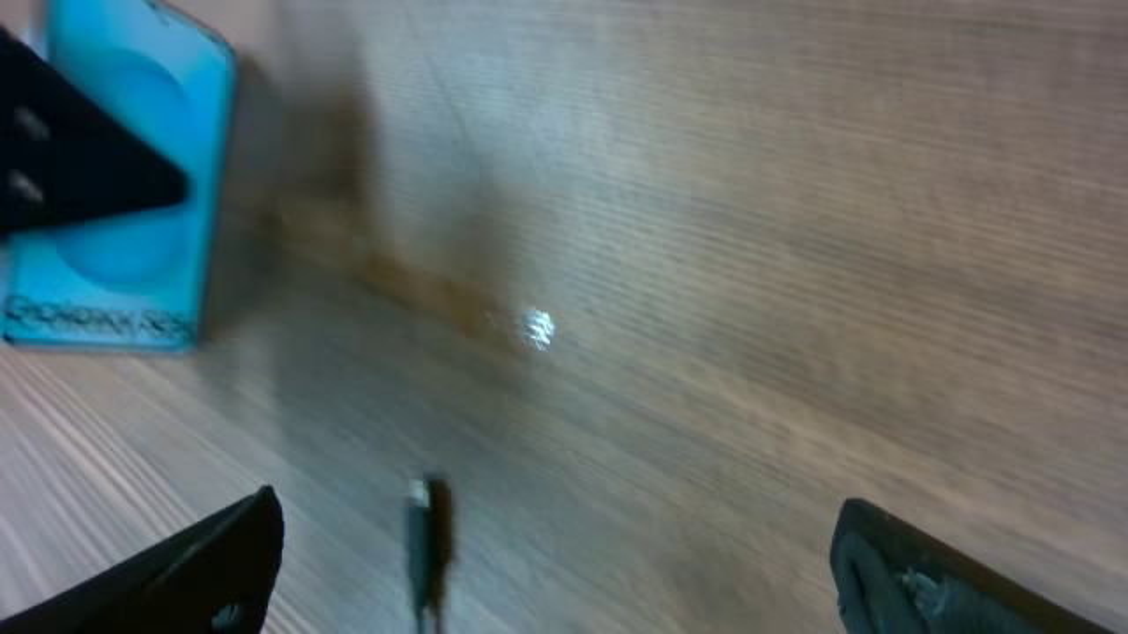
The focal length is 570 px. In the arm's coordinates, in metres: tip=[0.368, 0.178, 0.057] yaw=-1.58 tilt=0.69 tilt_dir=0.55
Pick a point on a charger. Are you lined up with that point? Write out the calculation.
Charger: at (423, 527)
Spot straight below the gripper: (661, 473)
Offset right in the picture ~ -0.080 m
Offset up in the picture ~ -0.022 m
Picture right, in the arm's axes = (cos(yaw), sin(yaw)) = (cos(-1.58), sin(-1.58)) = (-0.009, -1.000)
Picture up, in the arm's axes = (-sin(yaw), cos(yaw)) = (1.000, -0.009)
Move = offset right * picture right + offset up * picture up = -0.080 * (-0.009, -1.000) + (-0.022) * (1.000, -0.009) = (-0.021, 0.080) m
Goal = tip + move = (0.368, 0.178) + (-0.021, 0.080) = (0.347, 0.258) m
Distance to move = sqrt((-0.021)**2 + 0.080**2) = 0.083 m
Lined up (within 0.02 m)? 0.083 >= 0.02, so no
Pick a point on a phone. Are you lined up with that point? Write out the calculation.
Phone: at (115, 229)
Spot straight below the gripper: (661, 473)
Offset right in the picture ~ -0.203 m
Offset up in the picture ~ 0.083 m
Picture right, in the arm's axes = (cos(yaw), sin(yaw)) = (cos(-1.58), sin(-1.58)) = (-0.009, -1.000)
Picture up, in the arm's axes = (-sin(yaw), cos(yaw)) = (1.000, -0.009)
Move = offset right * picture right + offset up * picture up = -0.203 * (-0.009, -1.000) + 0.083 * (1.000, -0.009) = (0.085, 0.202) m
Goal = tip + move = (0.368, 0.178) + (0.085, 0.202) = (0.453, 0.380) m
Distance to move = sqrt(0.085**2 + 0.202**2) = 0.219 m
Lined up (within 0.02 m)? 0.219 >= 0.02, so no
